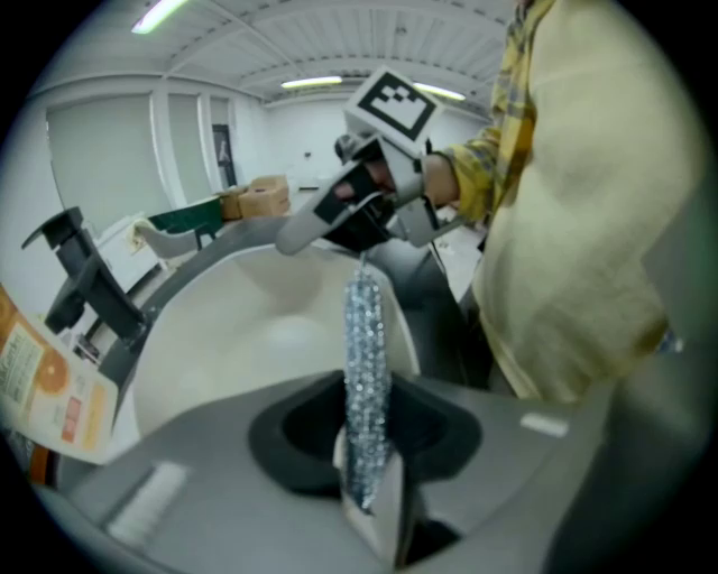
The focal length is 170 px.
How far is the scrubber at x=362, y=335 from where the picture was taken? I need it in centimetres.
Estimated at 8.9 cm.

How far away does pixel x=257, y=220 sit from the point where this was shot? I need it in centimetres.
Approximately 40.2 cm.

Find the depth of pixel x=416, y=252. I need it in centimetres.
Estimated at 29.0 cm.

